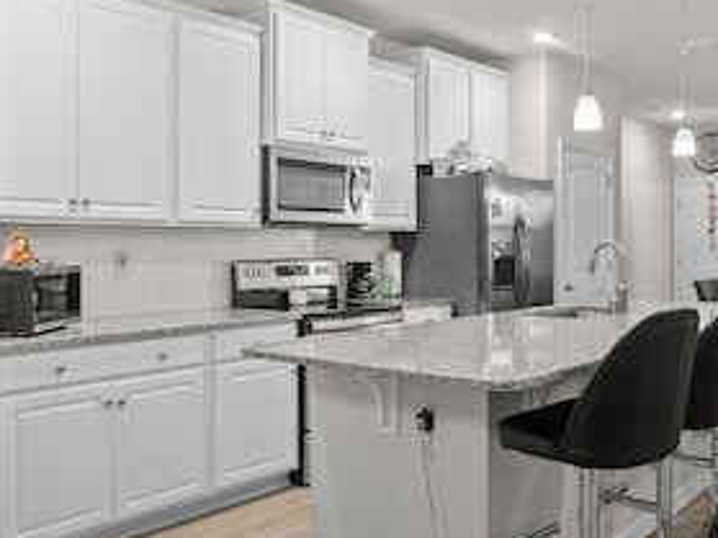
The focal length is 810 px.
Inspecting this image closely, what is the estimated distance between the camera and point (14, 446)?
3.18 metres

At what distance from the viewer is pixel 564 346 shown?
250cm

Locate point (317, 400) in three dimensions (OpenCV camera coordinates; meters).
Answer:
(-0.13, 0.45, 2.87)

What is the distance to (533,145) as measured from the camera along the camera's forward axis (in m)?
5.83

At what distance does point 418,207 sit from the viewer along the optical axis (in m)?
5.38

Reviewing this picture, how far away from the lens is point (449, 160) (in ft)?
17.5

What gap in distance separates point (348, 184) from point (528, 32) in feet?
5.55

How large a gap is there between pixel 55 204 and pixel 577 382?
2.29m

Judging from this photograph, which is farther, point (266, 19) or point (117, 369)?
point (266, 19)

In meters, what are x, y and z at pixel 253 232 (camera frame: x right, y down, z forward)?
(-0.56, -0.20, 4.72)

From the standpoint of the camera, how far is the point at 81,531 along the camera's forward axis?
3.39 metres

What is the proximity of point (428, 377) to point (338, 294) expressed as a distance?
9.84ft

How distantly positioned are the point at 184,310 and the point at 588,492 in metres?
2.68

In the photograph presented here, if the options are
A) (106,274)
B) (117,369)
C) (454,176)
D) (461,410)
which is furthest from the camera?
(454,176)

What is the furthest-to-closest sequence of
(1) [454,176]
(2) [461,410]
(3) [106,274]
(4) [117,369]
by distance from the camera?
(1) [454,176] > (3) [106,274] > (4) [117,369] > (2) [461,410]

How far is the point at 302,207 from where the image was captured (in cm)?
453

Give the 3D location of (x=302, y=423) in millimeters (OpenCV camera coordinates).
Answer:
(-258, 770, 4182)

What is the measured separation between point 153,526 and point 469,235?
2462 mm

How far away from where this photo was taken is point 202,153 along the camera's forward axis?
415cm

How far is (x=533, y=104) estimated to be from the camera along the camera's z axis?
5836 mm

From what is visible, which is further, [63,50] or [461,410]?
[63,50]

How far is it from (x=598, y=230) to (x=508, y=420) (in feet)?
14.1

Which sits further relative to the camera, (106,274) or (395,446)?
(106,274)
